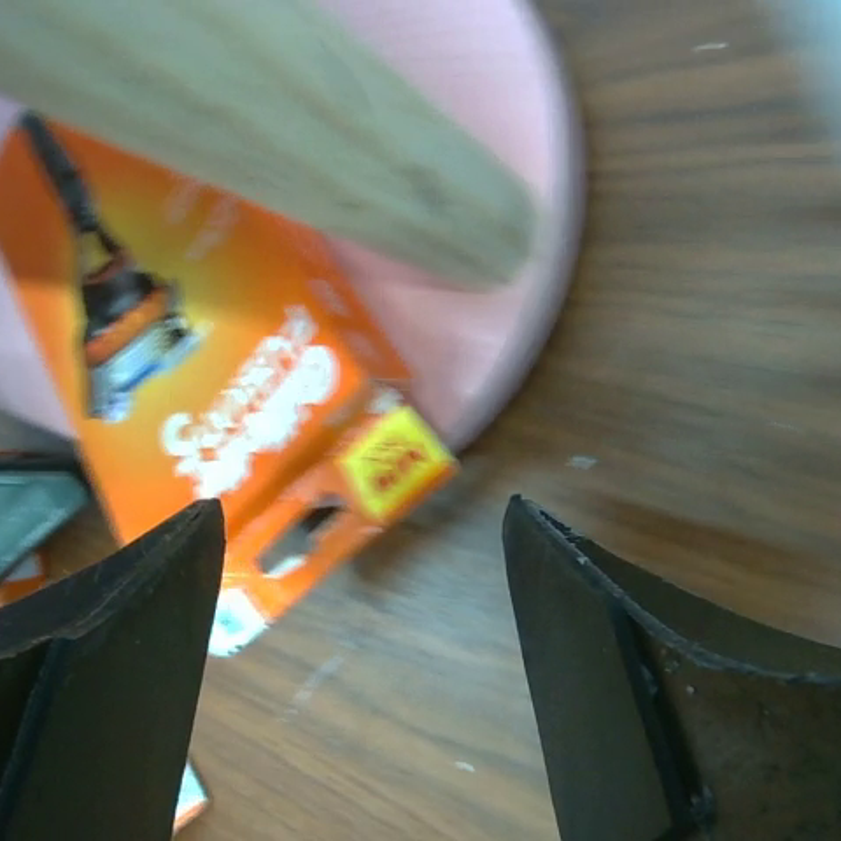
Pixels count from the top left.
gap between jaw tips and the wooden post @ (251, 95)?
3 inches
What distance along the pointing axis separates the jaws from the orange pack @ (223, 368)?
2 inches
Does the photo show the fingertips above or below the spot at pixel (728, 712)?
above
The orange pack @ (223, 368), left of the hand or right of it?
left
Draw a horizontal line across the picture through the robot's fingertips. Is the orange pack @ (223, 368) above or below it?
above
